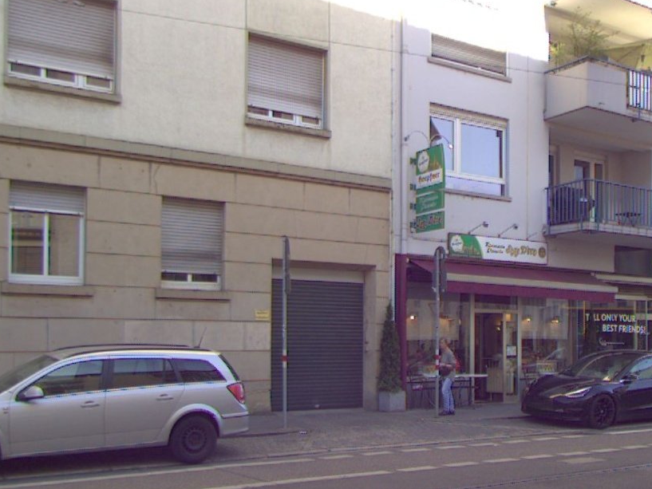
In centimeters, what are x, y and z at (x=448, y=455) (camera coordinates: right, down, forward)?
(160, 265, 999)

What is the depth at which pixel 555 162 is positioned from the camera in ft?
69.5

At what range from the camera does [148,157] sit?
14696 mm

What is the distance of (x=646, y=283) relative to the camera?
2267cm

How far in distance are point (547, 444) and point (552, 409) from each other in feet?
12.1

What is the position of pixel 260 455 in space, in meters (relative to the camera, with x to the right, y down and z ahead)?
(-0.88, 2.74, 10.57)

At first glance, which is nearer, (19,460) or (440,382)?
(19,460)

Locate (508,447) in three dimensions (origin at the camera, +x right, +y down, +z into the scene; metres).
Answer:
(2.61, 2.78, 10.83)

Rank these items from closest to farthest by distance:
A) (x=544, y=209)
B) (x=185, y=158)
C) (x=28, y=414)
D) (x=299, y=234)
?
(x=28, y=414) < (x=185, y=158) < (x=299, y=234) < (x=544, y=209)

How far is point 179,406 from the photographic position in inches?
417

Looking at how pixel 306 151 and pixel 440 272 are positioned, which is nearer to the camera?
pixel 440 272

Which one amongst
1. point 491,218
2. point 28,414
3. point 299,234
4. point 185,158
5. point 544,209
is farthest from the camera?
point 544,209

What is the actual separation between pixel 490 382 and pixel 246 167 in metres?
8.43

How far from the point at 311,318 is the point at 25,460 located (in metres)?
7.20

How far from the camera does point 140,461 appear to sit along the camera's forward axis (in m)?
10.4

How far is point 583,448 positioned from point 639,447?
0.79 meters

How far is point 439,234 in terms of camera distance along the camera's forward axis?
17.7 metres

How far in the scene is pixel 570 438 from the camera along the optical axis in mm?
11762

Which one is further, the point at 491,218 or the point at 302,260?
the point at 491,218

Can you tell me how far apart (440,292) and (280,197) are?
4950 millimetres

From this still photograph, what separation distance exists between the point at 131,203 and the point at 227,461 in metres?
6.03

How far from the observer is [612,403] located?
14531 mm

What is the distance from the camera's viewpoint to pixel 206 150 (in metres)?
15.1
